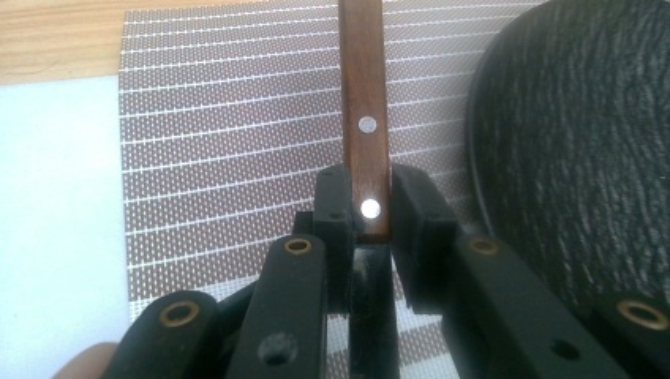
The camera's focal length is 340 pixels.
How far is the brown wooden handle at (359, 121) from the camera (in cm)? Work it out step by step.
Actual size ~ 1.3 cm
Edges: (344, 122), (386, 120)
Apparent size = sqrt((386 - 344)**2 + (122 - 120)**2) = 42 px
Depth = focal length * actual size / apparent size = 340 * 1.3 / 42 = 10.5 cm
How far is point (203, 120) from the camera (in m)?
0.147
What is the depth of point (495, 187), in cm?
13.1
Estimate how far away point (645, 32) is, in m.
0.177
